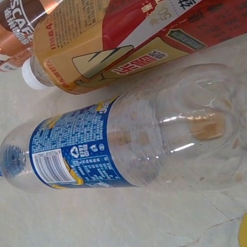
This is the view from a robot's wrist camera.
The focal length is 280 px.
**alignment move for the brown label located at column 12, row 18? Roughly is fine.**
left: 7cm / up: 5cm

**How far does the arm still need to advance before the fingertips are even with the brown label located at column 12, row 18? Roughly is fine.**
17cm

